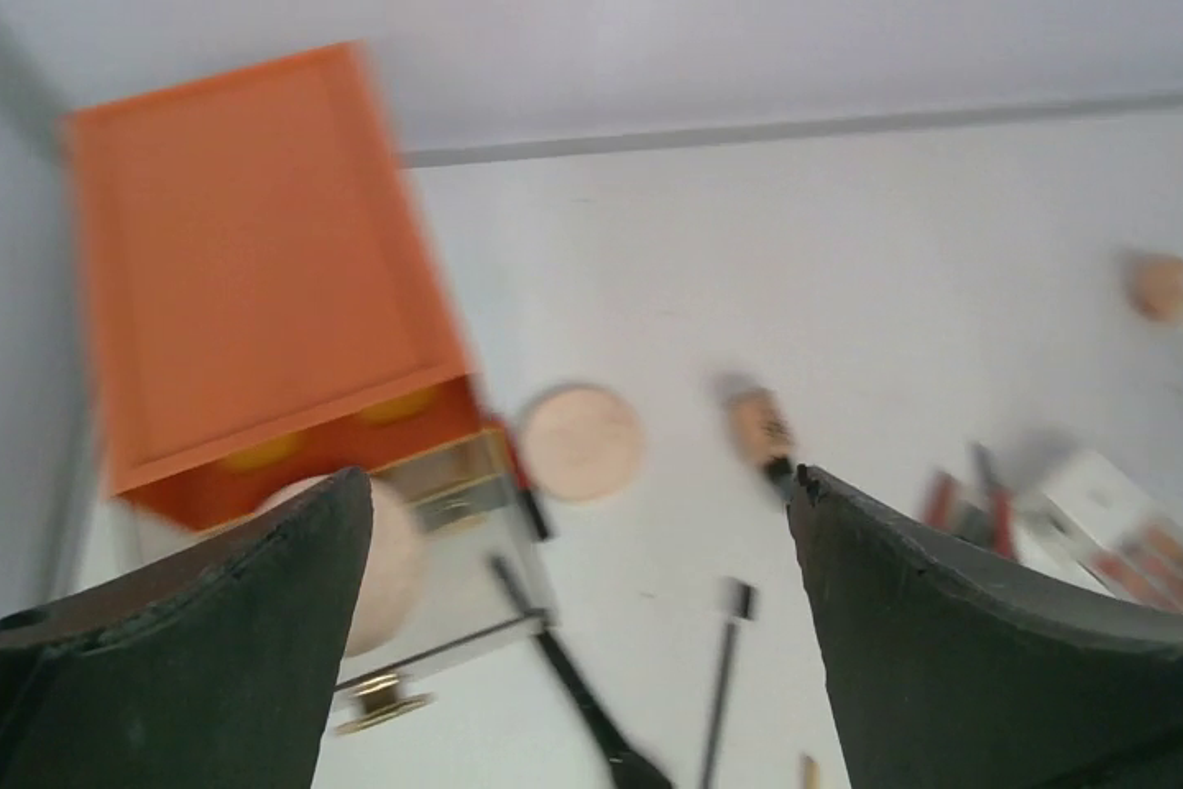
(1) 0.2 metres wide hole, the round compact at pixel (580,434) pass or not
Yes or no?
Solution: yes
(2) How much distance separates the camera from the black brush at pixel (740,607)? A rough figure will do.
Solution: 0.48 metres
